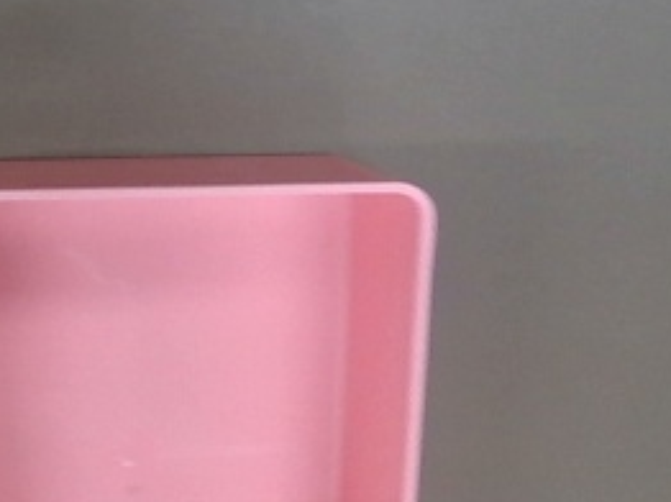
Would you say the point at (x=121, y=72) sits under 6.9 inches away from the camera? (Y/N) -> N.
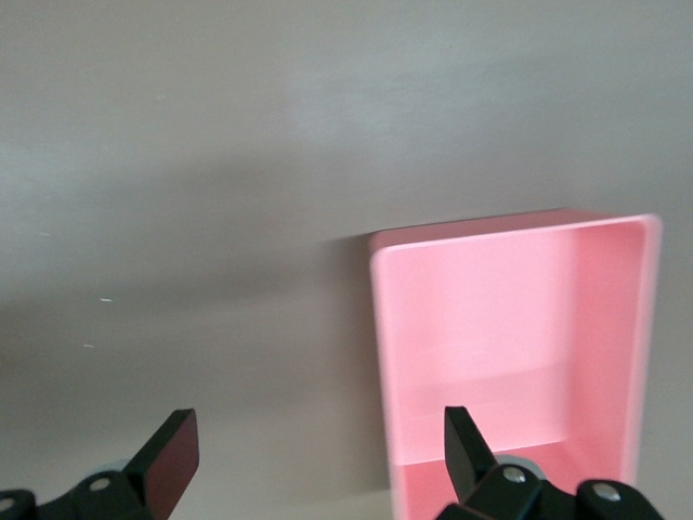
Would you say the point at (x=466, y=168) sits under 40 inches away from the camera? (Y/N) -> Y.
